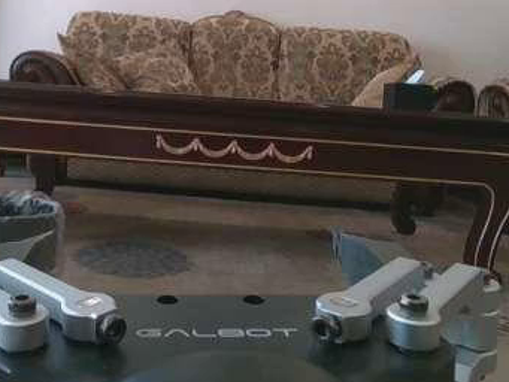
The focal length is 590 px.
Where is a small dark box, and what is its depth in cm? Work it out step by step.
Pixel: (402, 97)
Edge pixels: (384, 95), (435, 98)
Size in the image = √((435 - 384)² + (98 - 95)²) = 51 px
Actual size ≈ 15.2 cm
Depth = focal length × actual size / size in the image = 590 × 15.2 / 51 = 175.8 cm
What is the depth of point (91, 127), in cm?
172.1
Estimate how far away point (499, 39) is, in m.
3.618
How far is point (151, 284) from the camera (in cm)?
156.4
